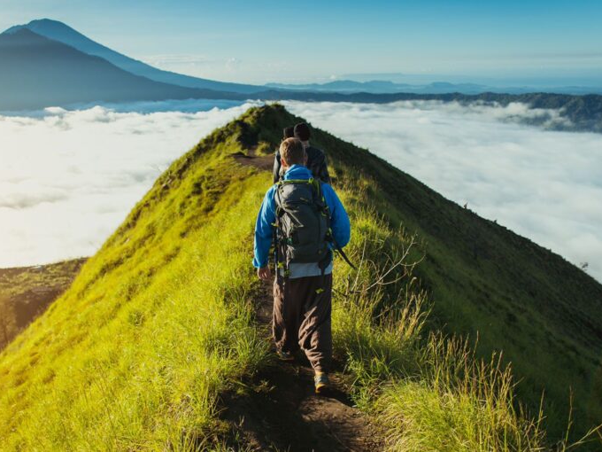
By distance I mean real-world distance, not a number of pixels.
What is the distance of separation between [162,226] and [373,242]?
1500cm

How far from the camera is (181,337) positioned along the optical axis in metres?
5.66

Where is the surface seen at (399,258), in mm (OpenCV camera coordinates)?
(2719, 894, 11014)

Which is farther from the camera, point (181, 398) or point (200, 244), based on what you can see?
point (200, 244)

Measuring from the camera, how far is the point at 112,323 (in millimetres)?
10178

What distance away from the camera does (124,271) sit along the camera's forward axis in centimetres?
1811

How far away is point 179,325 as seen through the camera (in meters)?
5.91

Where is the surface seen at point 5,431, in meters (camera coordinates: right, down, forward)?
(-6.91, 4.79, 8.69)

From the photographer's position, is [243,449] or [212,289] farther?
[212,289]

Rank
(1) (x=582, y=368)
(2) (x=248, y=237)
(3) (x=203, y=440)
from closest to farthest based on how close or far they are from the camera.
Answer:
(3) (x=203, y=440)
(2) (x=248, y=237)
(1) (x=582, y=368)

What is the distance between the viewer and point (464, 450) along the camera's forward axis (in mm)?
3668

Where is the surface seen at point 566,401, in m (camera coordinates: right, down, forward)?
(7.38, 4.91, 11.37)

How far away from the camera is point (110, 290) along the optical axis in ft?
52.7

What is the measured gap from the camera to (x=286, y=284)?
17.7 feet

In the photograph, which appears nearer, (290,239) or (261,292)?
(290,239)

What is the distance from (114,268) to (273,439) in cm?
1859

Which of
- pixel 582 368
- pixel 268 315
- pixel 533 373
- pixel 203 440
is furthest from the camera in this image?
pixel 582 368

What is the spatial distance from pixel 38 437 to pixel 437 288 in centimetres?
1128

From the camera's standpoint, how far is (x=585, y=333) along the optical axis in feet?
105

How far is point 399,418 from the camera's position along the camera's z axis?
4.42m

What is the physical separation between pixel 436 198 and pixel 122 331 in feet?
135

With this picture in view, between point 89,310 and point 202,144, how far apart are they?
21.1 metres

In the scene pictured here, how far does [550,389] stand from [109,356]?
11.5m
